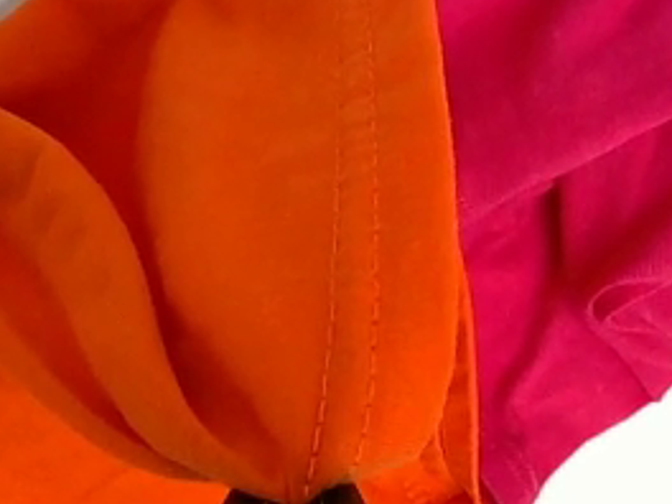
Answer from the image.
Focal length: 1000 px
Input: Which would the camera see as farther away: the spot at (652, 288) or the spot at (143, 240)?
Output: the spot at (652, 288)
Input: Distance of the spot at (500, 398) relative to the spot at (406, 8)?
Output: 17.5 cm
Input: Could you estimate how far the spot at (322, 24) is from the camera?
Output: 15.8 cm
